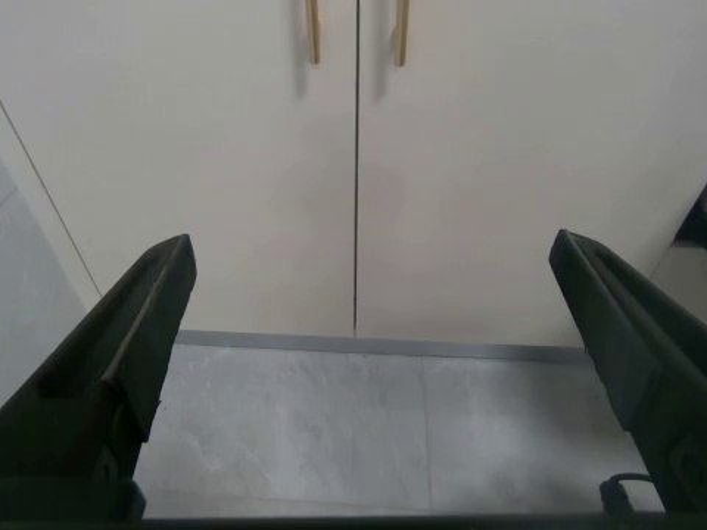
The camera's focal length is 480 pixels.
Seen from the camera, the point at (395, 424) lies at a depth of 31.5 inches.
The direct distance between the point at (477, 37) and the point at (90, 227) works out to 20.9 inches.
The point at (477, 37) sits 18.1 inches from the camera.
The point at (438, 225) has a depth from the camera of 24.5 inches.
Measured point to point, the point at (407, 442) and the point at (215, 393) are 13.4 inches apart.
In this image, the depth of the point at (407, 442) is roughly 30.7 inches.
